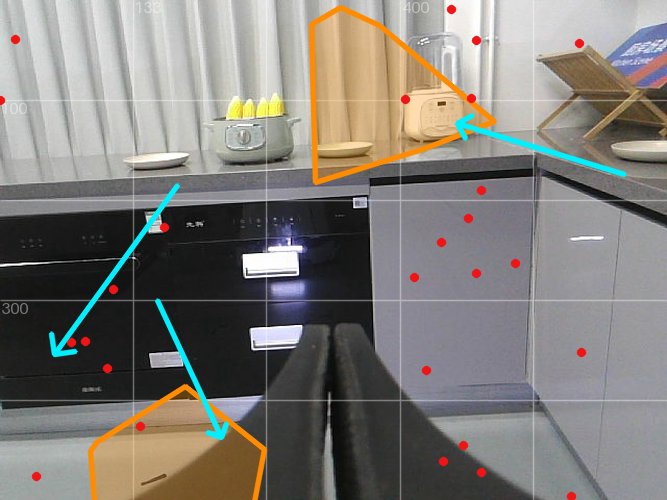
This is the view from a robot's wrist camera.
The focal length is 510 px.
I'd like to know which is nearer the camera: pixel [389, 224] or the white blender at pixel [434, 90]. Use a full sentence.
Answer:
For pixel [389, 224] versus the white blender at pixel [434, 90], closer to the camera is pixel [389, 224].
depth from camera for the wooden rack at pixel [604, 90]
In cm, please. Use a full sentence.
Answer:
The distance between the lens and the wooden rack at pixel [604, 90] is 166 centimetres.
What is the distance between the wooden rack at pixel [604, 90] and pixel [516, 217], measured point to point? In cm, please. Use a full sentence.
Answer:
Between the wooden rack at pixel [604, 90] and pixel [516, 217], the distance is 56 centimetres.
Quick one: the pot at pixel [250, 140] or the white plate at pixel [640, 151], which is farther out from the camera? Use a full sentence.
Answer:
Looking at the white plate at pixel [640, 151] and the pot at pixel [250, 140], the one further back is the pot.
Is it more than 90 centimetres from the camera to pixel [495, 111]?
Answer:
yes
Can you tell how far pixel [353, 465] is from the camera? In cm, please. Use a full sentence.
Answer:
Relative to the camera, pixel [353, 465] sits at a depth of 7 centimetres.
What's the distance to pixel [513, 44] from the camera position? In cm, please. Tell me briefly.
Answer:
The distance between the lens and pixel [513, 44] is 194 centimetres.
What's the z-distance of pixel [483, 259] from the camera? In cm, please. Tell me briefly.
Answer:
The image puts pixel [483, 259] at a depth of 152 centimetres.
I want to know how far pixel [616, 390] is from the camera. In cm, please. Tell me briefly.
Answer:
Pixel [616, 390] is at a depth of 109 centimetres.
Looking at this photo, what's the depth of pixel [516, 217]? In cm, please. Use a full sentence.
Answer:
In this image, the depth of pixel [516, 217] is roughly 148 centimetres.
